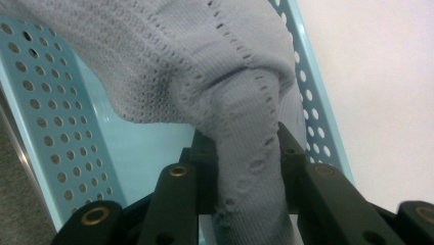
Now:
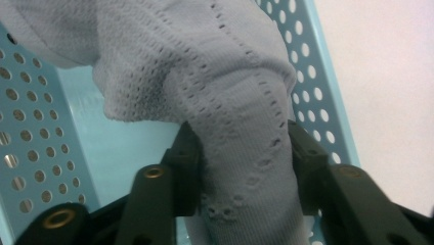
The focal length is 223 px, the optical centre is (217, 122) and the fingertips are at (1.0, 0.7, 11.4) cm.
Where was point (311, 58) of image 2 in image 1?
[301, 64]
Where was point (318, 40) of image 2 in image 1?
[305, 45]
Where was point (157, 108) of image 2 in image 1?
[167, 112]
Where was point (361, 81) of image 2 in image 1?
[357, 78]
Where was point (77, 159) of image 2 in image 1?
[103, 157]
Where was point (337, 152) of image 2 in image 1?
[328, 150]
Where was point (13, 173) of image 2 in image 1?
[57, 168]
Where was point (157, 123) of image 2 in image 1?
[170, 124]
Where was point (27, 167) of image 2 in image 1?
[66, 164]
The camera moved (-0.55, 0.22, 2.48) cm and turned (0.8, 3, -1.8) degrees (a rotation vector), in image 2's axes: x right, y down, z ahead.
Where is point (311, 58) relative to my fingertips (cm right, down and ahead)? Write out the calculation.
Same point in image 1: (301, 64)
Lens distortion: small
With the camera's turn undone = (301, 64) rotated by (-0.8, -3, 1.8) degrees = (289, 71)
Shift in x = 289 − 311 = -22 px
Pixels from centre = 289 − 217 = 72 px
Depth = (focal length × move right − pixels from centre × move ahead) / shift = (223 × (-0.55) − 72 × 2.48) / (-22) = (-122.65 − 178.56) / (-22) = -301.21 / (-22) = 13.7 cm
Right of the camera = (x − centre x) × depth / focal length = (311 − 217) × 13.7 / 223 = 5.8 cm
Down from the camera = (y − centre y) × depth / focal length = (58 − 122) × 13.7 / 223 = -3.9 cm
Offset = (right, down, depth) − fingertips = (5.8, -3.9, 13.7) − (1.0, 0.7, 11.4) = (4.8, -4.6, 2.3) cm
Is that point where the fingertips would close? no
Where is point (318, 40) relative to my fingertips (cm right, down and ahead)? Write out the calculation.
Same point in image 1: (305, 45)
Lens distortion: small
With the camera's turn undone = (305, 45) rotated by (-0.8, -3, 1.8) degrees = (294, 52)
Shift in x = 294 − 318 = -24 px
Pixels from centre = 294 − 217 = 77 px
Depth = (focal length × move right − pixels from centre × move ahead) / shift = (223 × (-0.55) − 77 × 2.48) / (-24) = (-122.65 − 190.96) / (-24) = -313.61 / (-24) = 13.1 cm
Right of the camera = (x − centre x) × depth / focal length = (318 − 217) × 13.1 / 223 = 5.9 cm
Down from the camera = (y − centre y) × depth / focal length = (40 − 122) × 13.1 / 223 = -4.8 cm
Offset = (right, down, depth) − fingertips = (5.9, -4.8, 13.1) − (1.0, 0.7, 11.4) = (4.9, -5.5, 1.7) cm
Is that point where the fingertips would close? no
